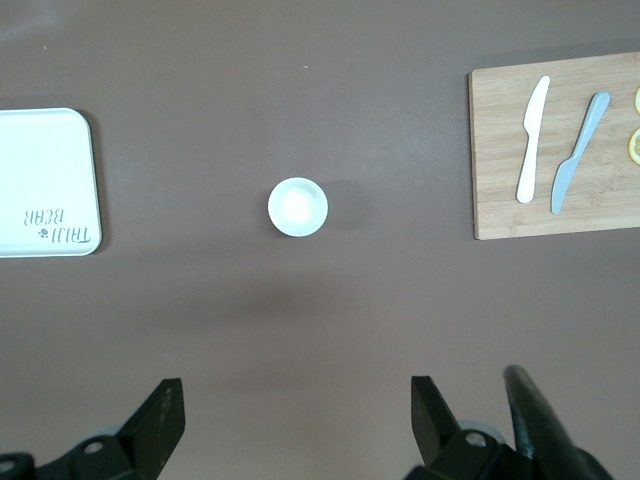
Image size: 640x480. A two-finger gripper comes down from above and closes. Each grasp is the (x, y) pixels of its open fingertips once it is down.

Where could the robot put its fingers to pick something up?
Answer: [[283, 177], [316, 234]]

